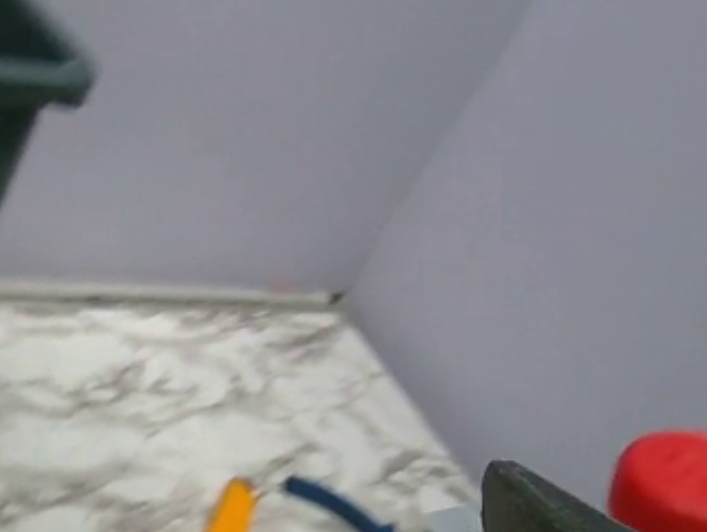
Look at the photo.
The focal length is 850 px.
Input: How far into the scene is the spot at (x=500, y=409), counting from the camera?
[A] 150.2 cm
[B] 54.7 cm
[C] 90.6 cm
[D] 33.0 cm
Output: [C]
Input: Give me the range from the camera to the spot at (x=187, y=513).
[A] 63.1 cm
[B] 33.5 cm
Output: [A]
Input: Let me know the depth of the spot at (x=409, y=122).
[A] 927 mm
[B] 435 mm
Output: [A]
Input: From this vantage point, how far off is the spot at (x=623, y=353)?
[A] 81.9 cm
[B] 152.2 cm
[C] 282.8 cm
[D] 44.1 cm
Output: [A]
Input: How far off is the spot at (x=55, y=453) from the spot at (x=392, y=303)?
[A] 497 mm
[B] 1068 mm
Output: [A]
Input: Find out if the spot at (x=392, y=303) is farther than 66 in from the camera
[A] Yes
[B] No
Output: [B]
